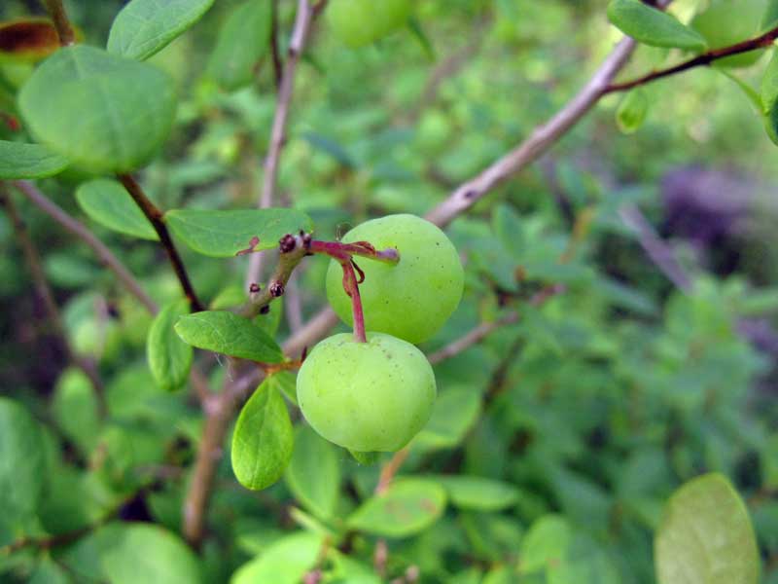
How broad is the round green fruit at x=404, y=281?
~1.1 centimetres
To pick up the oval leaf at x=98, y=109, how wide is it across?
~1.0 centimetres
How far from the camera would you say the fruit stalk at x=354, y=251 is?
~6.2 centimetres
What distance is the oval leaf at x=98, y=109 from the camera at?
~5.3 centimetres
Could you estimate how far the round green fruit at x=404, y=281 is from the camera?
~6.7 centimetres
